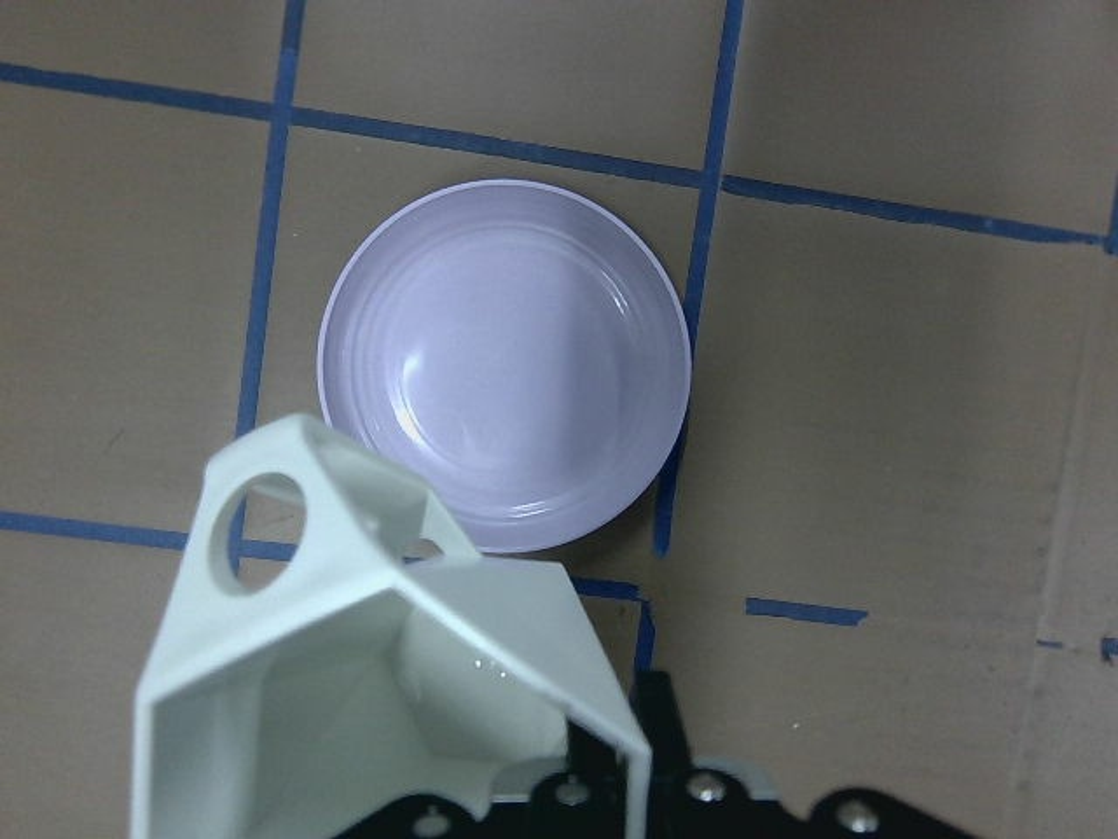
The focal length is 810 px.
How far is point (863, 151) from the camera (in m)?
0.463
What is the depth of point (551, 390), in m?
0.455
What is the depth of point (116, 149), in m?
0.436
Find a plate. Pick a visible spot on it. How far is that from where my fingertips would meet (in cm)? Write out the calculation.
Where the fingertips would meet: pixel (626, 712), depth: about 16.0 cm
Plate: pixel (507, 350), depth: about 45.2 cm
Forward = object depth - fingertip depth = 45.2 - 16.0 = 29.2 cm
Right of the fingertips: about -4.5 cm
Down from the fingertips: about -9.6 cm
Distance = sqrt(forward^2 + right^2 + down^2) = sqrt(29.2^2 + (-4.5)^2 + (-9.6)^2) = 31.1 cm
